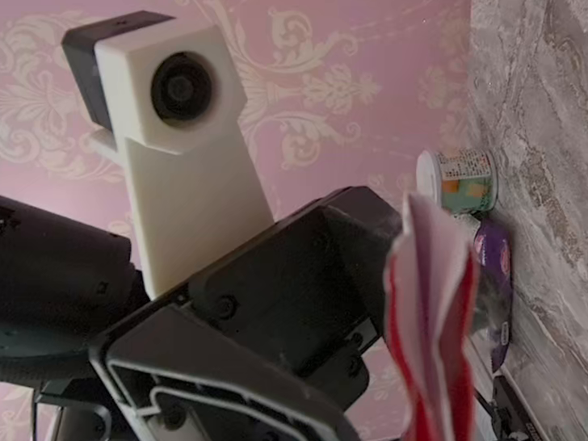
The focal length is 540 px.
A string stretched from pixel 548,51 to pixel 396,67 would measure 276 mm.
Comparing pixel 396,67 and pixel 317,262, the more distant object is pixel 396,67.
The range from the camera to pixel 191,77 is 182 mm.
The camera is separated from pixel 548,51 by 399 mm.
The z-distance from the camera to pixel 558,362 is 424 mm.
